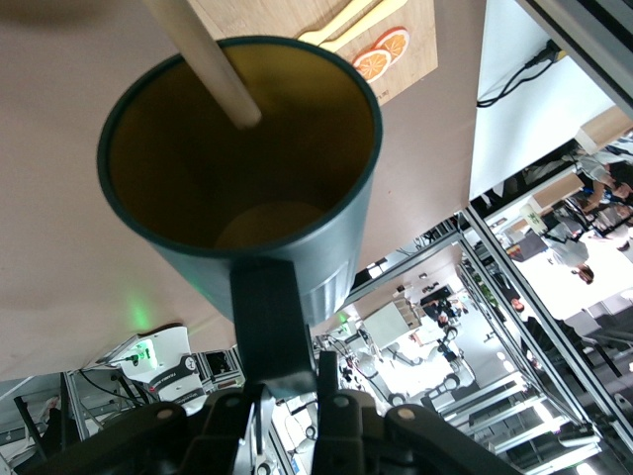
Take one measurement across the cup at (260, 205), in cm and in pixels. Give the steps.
Real size ~ 7.6 cm
Edge pixels: (179, 271), (379, 111)
Apparent size = sqrt((379 - 179)**2 + (271 - 111)**2) = 256 px
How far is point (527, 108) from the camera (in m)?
0.964
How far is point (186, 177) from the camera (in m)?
0.157
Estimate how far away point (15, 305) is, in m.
0.611
